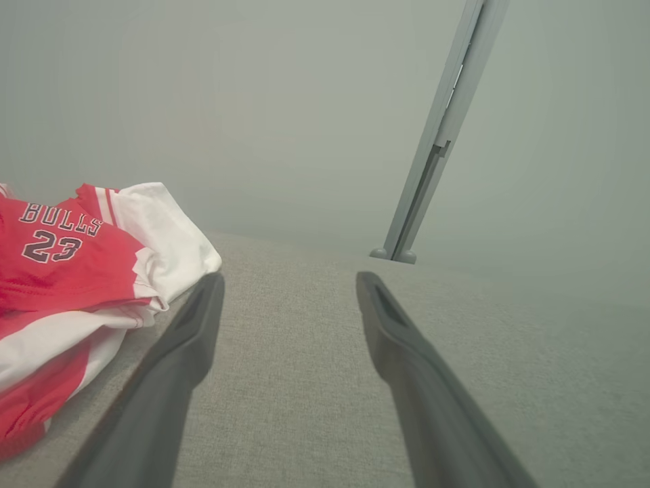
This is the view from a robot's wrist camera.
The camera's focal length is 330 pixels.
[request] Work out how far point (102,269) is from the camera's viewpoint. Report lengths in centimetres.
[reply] 23.0
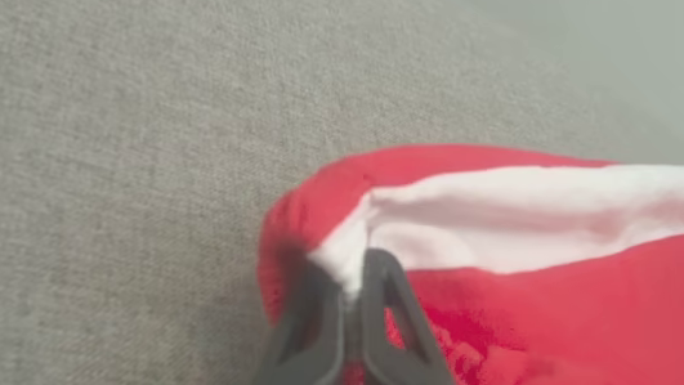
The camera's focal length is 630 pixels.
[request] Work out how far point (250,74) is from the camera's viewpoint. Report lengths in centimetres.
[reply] 17.3
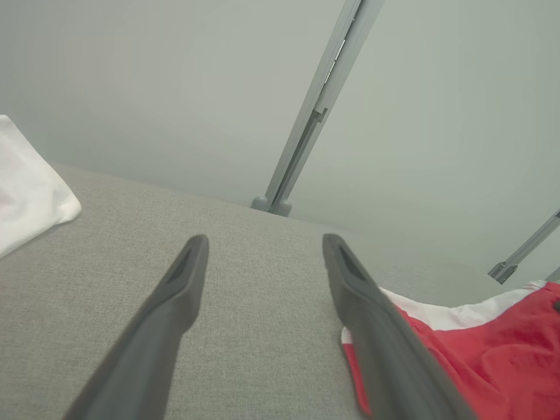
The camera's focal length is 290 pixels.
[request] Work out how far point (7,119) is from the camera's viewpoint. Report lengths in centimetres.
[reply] 23.9
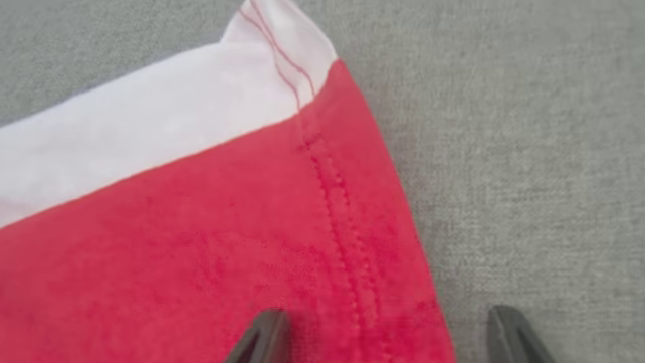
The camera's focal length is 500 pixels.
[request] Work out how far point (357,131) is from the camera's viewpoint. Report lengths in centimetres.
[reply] 12.1
